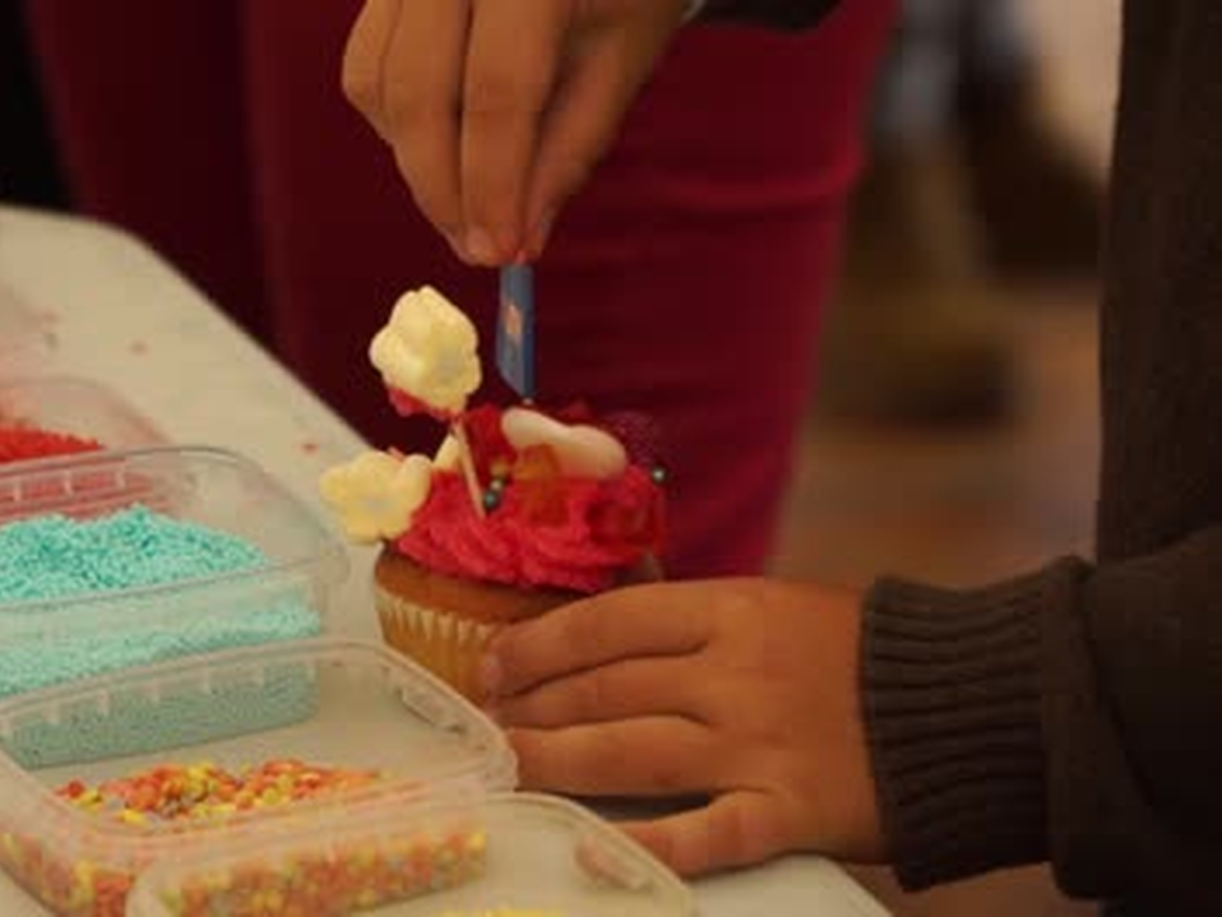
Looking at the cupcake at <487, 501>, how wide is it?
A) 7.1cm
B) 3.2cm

A

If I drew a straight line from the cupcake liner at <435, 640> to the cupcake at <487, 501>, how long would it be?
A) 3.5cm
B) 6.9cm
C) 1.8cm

A

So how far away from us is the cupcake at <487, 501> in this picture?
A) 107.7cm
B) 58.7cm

A

